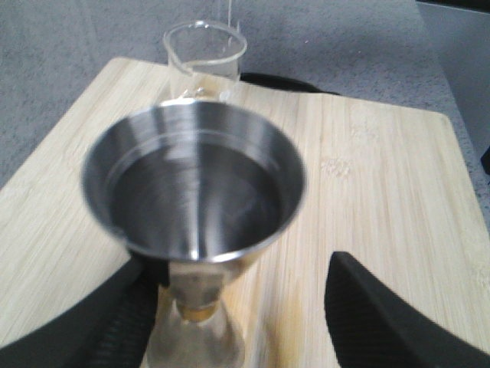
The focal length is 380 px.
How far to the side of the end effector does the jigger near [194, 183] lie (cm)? left by 1.4
